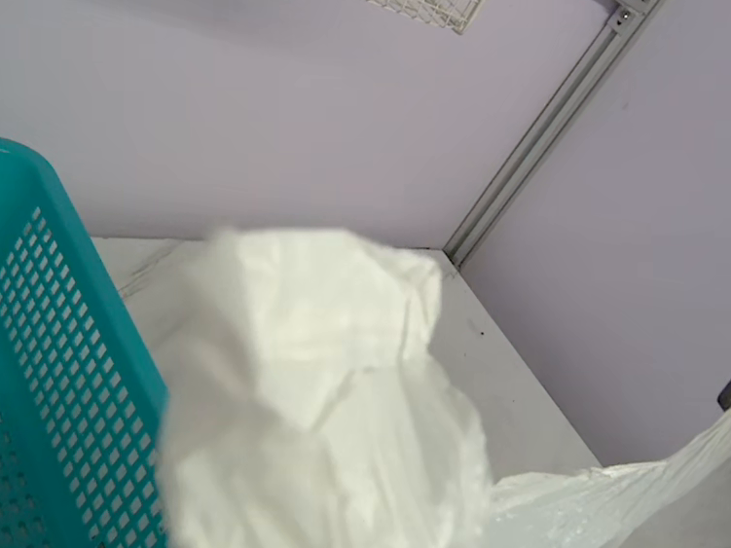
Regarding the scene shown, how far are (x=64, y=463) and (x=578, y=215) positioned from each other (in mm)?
678

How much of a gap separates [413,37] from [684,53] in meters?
0.341

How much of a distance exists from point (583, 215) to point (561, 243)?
46 millimetres

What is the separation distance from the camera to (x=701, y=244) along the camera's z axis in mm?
760

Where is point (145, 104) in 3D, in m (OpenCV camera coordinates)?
(-0.186, -0.133, 0.555)

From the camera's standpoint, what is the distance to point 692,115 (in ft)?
2.514

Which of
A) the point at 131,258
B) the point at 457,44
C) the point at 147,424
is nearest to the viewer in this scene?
the point at 147,424

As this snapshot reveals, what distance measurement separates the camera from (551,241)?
2.928 feet

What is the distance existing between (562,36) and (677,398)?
0.422 m

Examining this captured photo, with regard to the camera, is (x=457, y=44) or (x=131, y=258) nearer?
(x=131, y=258)

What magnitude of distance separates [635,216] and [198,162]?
0.526 metres

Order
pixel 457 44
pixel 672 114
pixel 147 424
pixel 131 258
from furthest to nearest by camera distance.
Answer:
pixel 672 114 > pixel 457 44 > pixel 131 258 > pixel 147 424

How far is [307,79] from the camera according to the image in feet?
2.061

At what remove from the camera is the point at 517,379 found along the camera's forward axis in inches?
31.74

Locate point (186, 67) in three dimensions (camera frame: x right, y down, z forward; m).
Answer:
(-0.151, -0.161, 0.554)

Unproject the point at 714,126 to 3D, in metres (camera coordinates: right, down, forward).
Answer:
(0.393, -0.155, 0.750)

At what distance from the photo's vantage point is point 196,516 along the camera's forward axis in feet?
0.220

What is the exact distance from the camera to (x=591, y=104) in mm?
851

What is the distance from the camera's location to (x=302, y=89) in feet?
2.081

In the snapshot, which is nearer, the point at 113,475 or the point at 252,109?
the point at 113,475

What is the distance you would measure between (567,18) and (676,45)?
0.132 m

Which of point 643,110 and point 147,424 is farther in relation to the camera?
point 643,110

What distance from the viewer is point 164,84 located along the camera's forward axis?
55.2 centimetres
